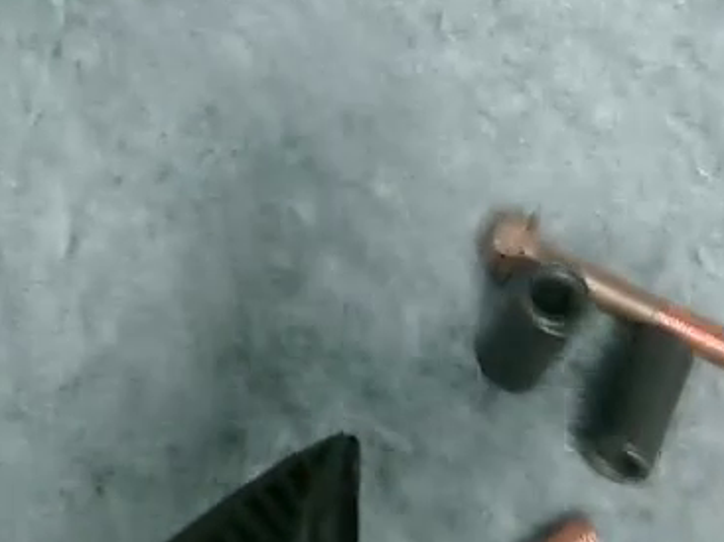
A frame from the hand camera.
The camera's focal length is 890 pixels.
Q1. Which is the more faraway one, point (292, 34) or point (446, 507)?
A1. point (292, 34)

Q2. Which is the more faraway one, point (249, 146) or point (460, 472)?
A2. point (249, 146)

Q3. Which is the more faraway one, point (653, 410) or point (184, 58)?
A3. point (184, 58)

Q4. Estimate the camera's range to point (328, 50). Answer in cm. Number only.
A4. 25.0

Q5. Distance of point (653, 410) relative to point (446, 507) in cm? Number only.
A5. 5.2

